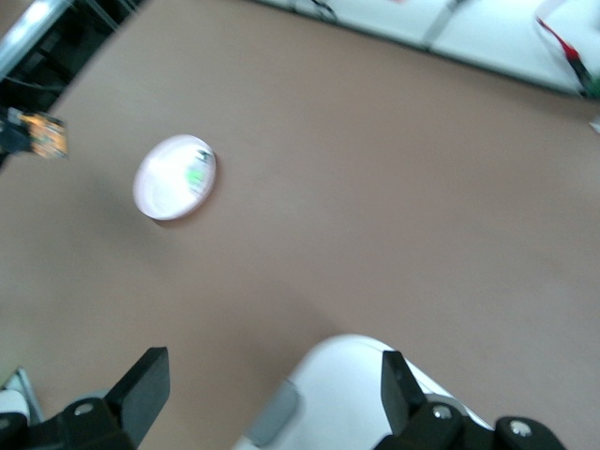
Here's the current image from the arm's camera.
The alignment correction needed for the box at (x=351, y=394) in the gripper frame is 55 millimetres right and 104 millimetres down.
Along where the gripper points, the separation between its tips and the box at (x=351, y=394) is 140 millimetres.
